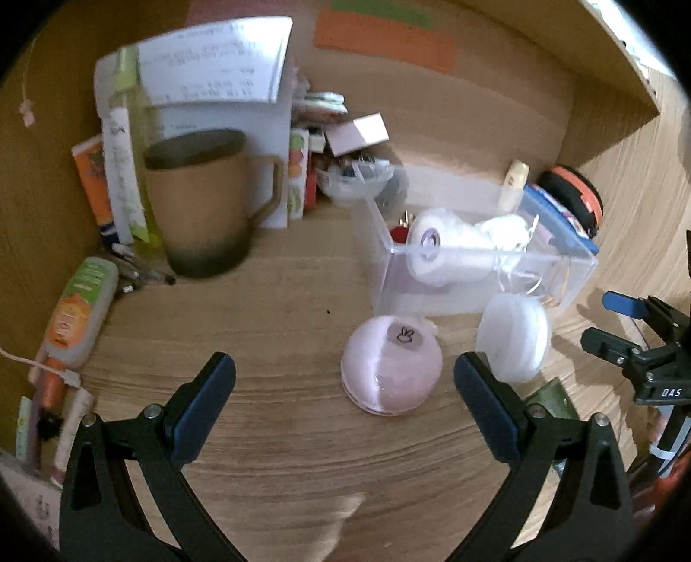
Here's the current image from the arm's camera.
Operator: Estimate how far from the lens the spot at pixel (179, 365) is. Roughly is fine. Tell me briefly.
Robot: Looks like 15 cm.
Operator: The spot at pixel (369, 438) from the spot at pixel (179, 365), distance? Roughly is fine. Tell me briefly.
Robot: My estimate is 13 cm.
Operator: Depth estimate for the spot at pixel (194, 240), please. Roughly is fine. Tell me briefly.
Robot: Estimated at 18 cm.
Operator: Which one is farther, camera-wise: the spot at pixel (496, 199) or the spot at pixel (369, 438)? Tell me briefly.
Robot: The spot at pixel (496, 199) is further.
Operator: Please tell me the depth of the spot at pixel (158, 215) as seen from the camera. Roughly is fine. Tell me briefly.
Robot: Somewhere near 17 cm.
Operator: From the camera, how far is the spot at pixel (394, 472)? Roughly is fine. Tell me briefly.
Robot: Roughly 12 cm from the viewpoint.
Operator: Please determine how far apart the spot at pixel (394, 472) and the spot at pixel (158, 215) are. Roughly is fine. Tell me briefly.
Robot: Straight line: 24 cm.
